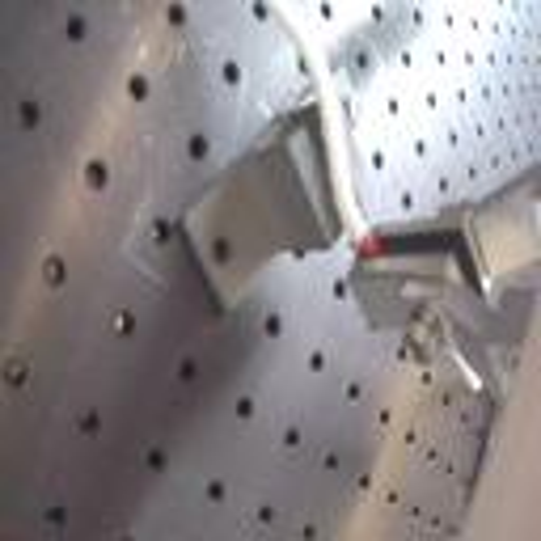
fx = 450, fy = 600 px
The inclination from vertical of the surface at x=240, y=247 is 89°.
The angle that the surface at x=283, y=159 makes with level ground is 88°.
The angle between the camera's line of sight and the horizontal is 55°.
